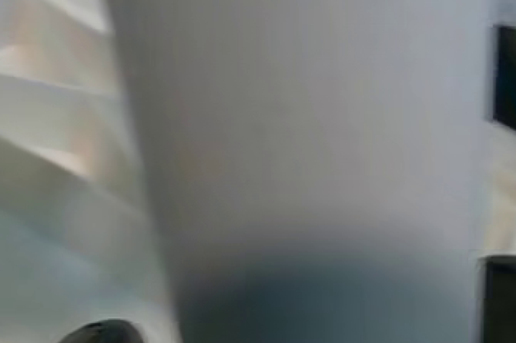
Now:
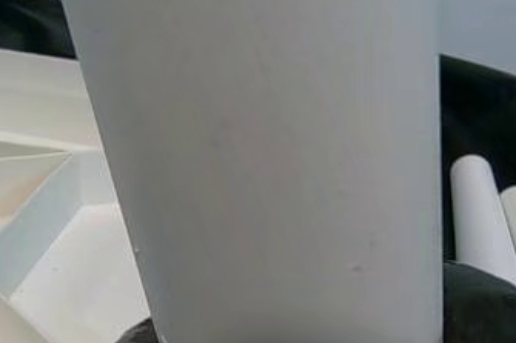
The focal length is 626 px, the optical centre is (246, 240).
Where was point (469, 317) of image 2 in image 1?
on the gripper
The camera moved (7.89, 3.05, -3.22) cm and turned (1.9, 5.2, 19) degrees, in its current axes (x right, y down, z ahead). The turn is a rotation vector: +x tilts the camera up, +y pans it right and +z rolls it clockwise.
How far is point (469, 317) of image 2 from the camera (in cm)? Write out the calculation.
In image 1: it moves with the camera, so can't triangulate
Depth by eye ≈ 7.1 cm
